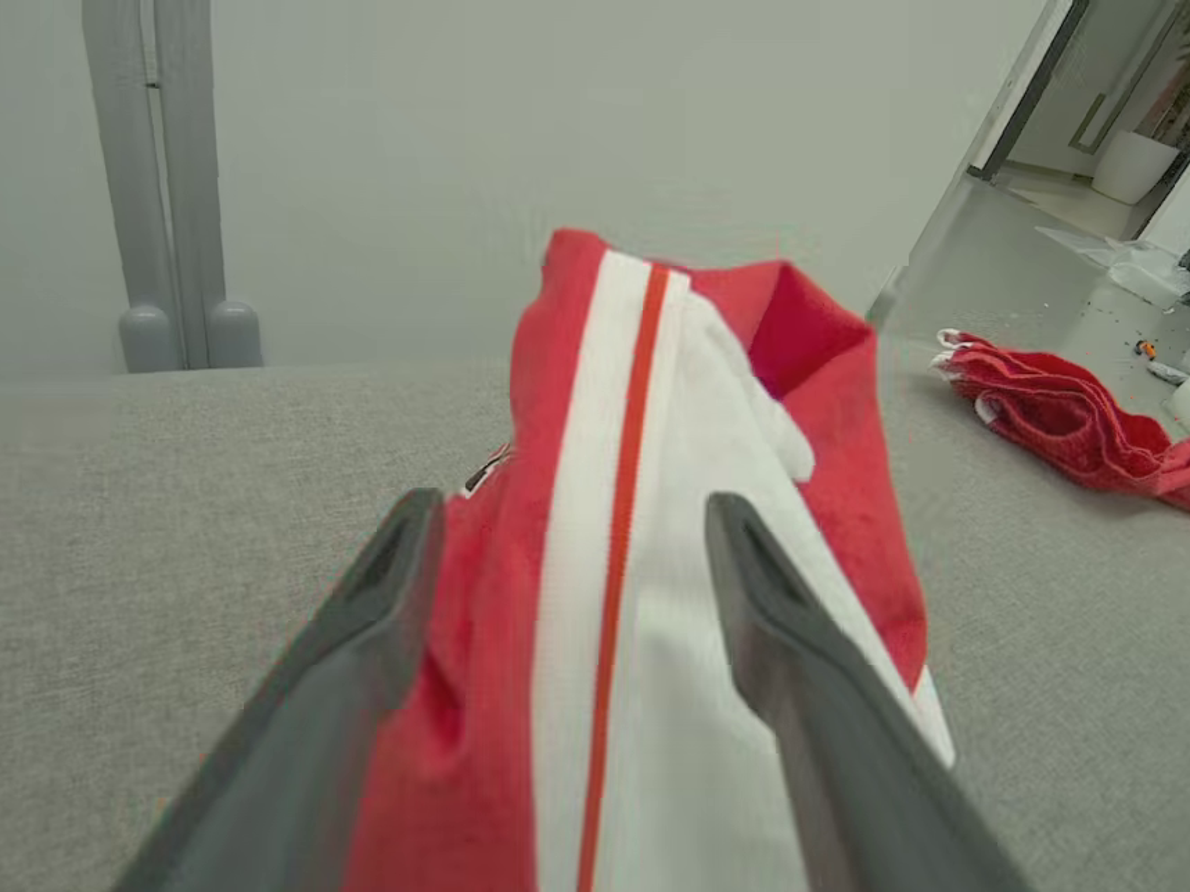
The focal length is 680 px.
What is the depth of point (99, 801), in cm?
15.2
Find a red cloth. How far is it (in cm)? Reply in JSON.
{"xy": [1043, 399], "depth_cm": 40.3}
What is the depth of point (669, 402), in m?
0.12
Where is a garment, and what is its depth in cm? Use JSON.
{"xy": [575, 863], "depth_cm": 10.7}
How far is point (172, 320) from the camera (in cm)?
57.2
